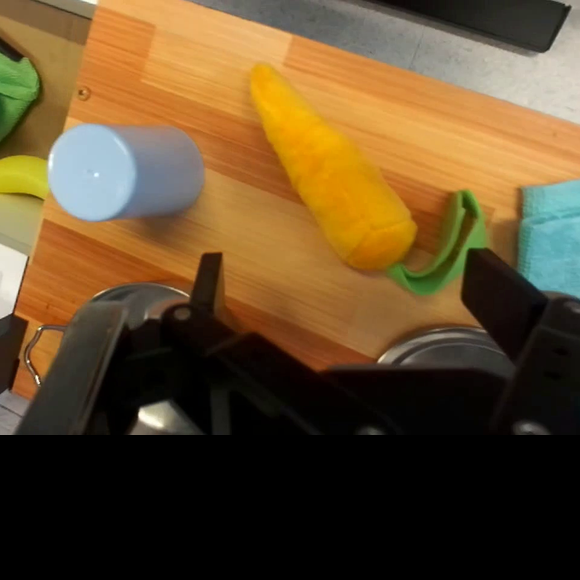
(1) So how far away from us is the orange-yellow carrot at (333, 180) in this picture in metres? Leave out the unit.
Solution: 0.194
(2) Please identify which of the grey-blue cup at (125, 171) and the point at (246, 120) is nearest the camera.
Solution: grey-blue cup at (125, 171)
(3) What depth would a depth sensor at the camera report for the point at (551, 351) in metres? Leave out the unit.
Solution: 0.088
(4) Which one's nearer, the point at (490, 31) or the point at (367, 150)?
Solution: point at (367, 150)
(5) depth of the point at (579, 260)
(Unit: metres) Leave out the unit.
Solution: 0.196
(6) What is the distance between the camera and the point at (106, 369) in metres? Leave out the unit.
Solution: 0.088
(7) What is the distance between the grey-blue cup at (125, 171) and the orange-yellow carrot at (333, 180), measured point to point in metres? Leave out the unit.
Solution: 0.087
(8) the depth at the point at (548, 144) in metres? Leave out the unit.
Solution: 0.215
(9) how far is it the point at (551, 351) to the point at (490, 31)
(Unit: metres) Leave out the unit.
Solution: 0.851
